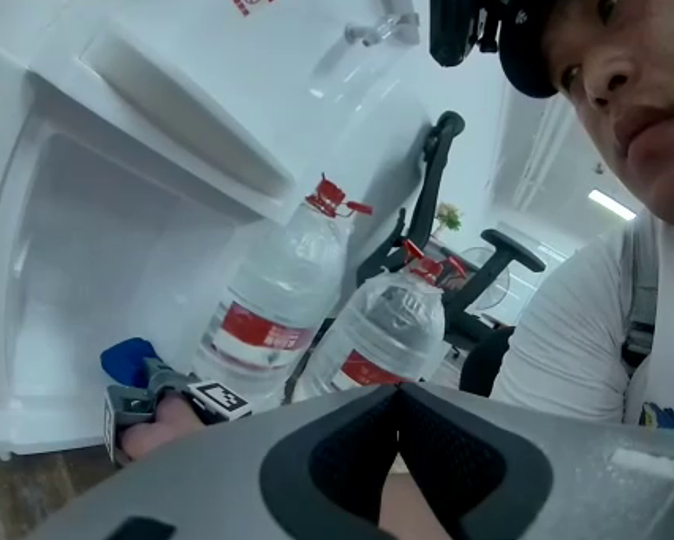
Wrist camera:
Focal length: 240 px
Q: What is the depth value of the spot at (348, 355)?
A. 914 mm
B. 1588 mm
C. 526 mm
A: C
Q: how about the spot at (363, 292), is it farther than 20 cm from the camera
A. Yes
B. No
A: A
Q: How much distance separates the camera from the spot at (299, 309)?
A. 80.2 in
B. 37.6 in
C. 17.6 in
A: C
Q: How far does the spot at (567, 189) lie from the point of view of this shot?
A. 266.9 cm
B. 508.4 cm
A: A
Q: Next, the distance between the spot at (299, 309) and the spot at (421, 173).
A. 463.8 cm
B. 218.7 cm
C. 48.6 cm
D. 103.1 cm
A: D
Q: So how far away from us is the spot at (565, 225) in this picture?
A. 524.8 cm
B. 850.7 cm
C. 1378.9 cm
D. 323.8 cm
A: D
